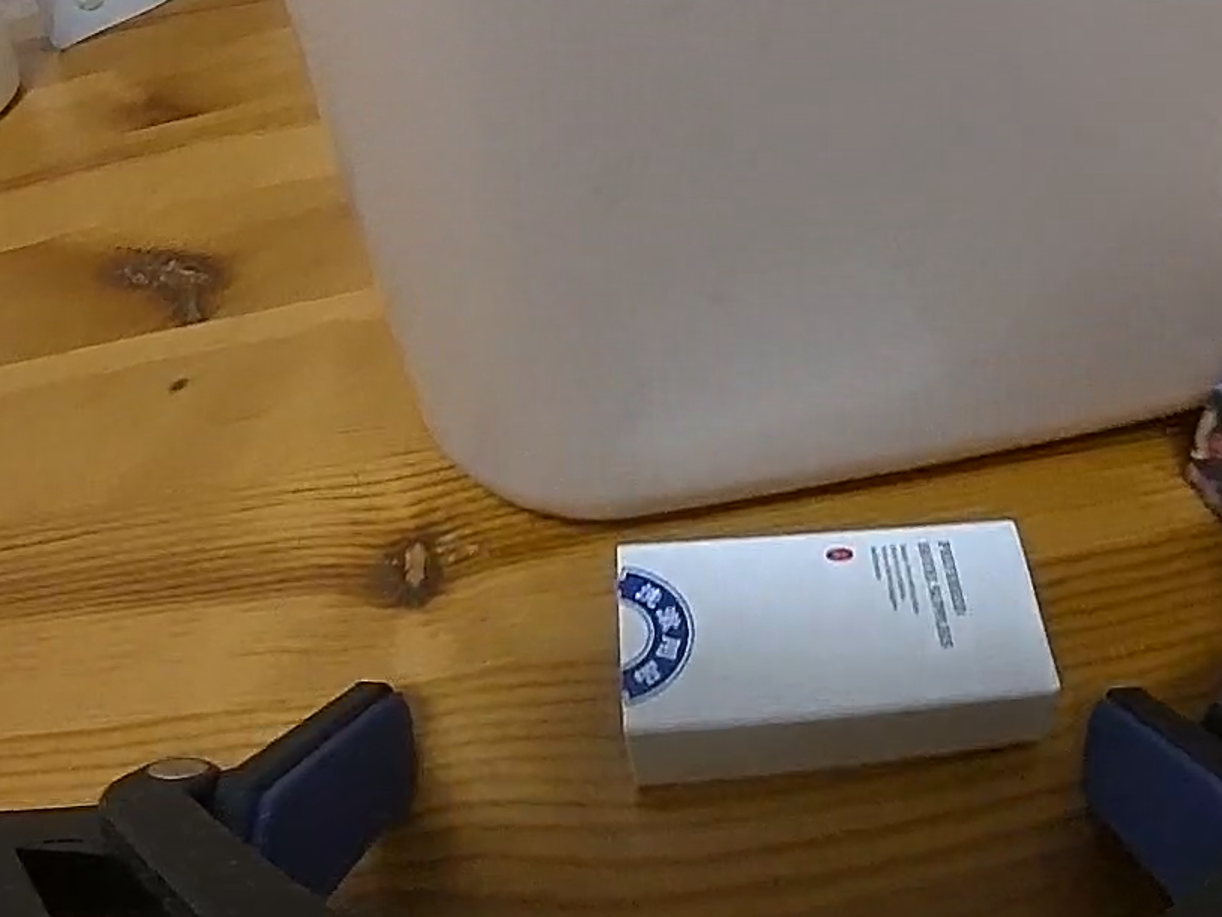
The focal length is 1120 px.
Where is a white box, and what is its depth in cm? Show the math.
Position in the image: (836, 647)
Edge pixels: (620, 665), (1044, 638)
Size in pixels = √((1044 − 620)² + (665 − 638)²) = 425 px
Physical size ≈ 5.9 cm
Depth = focal length × physical size ÷ size in pixels = 1120 × 5.9 ÷ 425 = 15.5 cm
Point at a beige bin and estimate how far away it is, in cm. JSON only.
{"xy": [836, 44], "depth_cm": 11.3}
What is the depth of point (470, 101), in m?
0.11
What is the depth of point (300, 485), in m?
0.19
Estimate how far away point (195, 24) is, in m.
0.32
